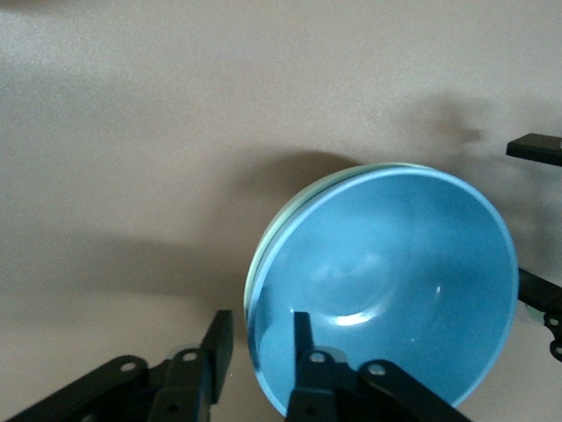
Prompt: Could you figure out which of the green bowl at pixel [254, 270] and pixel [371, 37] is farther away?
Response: pixel [371, 37]

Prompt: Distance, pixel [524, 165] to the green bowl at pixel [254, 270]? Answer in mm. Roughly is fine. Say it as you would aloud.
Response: one hundred ninety-four millimetres

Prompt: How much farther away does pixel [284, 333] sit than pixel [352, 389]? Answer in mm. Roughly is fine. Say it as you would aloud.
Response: seventy-four millimetres

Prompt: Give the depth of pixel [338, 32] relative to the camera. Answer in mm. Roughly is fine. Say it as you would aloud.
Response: one hundred eighty-two millimetres

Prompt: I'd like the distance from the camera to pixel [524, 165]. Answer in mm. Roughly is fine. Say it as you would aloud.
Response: two hundred twenty-one millimetres

